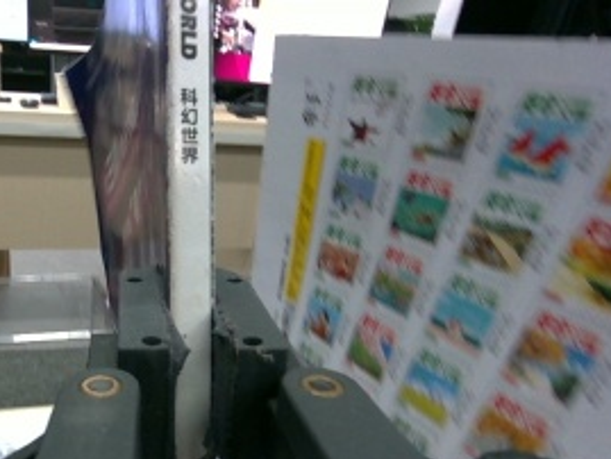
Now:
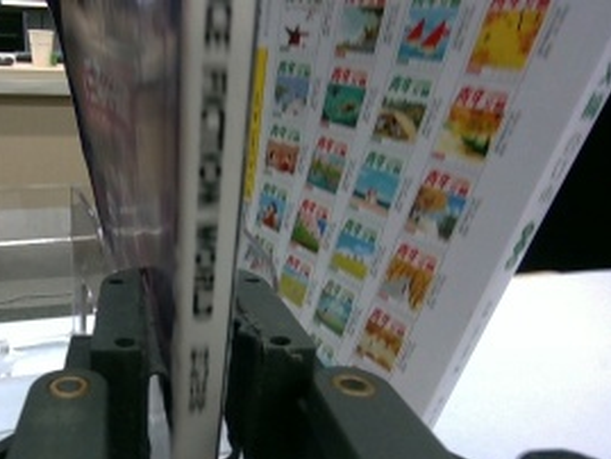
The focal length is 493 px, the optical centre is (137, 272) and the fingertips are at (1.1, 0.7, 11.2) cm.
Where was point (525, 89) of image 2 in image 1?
out of view
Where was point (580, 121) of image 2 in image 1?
out of view
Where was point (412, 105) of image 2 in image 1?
[514, 229]
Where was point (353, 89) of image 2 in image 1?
[432, 199]
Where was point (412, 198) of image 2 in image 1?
[513, 342]
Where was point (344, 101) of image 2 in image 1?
[420, 210]
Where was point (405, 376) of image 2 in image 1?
out of view
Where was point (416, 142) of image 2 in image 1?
[521, 274]
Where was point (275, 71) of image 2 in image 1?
[335, 167]
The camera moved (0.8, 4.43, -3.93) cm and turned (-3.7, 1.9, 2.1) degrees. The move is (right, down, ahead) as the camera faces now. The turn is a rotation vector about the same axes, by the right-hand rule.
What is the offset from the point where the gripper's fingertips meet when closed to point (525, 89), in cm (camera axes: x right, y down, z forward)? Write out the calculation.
In image 1: out of view, so can't triangulate
Depth by eye ≈ 18.6 cm
Right of the camera ≈ 14.8 cm
Down from the camera ≈ -7.0 cm
From the fingertips = (right, down, depth) − fingertips = (14.8, -7.0, 18.6) − (1.1, 0.7, 11.2) = (13.7, -7.7, 7.4) cm
Would closing now pinch that exact spot? no
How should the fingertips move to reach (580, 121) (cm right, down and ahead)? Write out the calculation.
In image 1: out of view, so can't triangulate
Depth by eye ≈ 17.7 cm
Right of the camera ≈ 16.1 cm
Down from the camera ≈ -5.5 cm
From the fingertips = (right, down, depth) − fingertips = (16.1, -5.5, 17.7) − (1.1, 0.7, 11.2) = (15.0, -6.2, 6.5) cm
Would closing now pinch that exact spot? no
